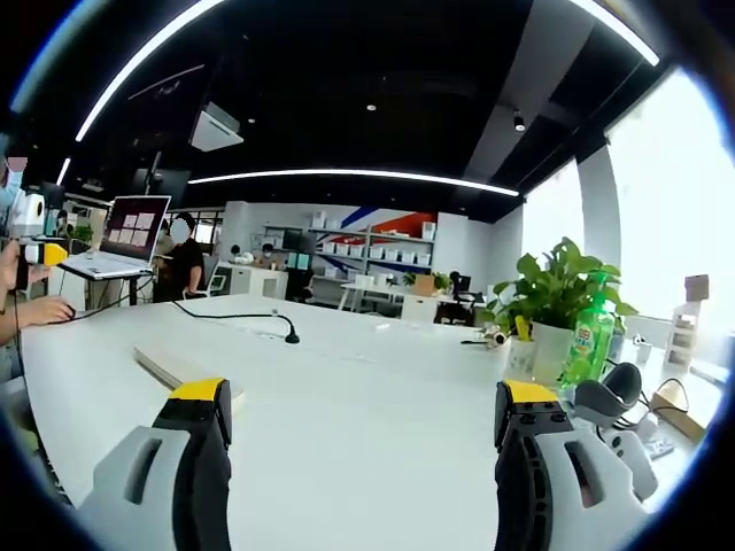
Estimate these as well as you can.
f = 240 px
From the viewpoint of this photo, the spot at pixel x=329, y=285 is 5.5 m away.
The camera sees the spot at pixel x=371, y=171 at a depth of 3.6 m.
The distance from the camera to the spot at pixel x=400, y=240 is 5.2 m.
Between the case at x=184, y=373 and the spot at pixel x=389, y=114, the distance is 3.2 m.
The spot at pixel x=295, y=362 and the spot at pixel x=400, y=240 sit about 5.0 m from each other.
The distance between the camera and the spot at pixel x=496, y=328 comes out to 0.8 m.
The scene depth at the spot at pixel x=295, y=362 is 0.5 m.
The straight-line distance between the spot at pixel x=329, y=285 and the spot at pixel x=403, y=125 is 3.8 m.
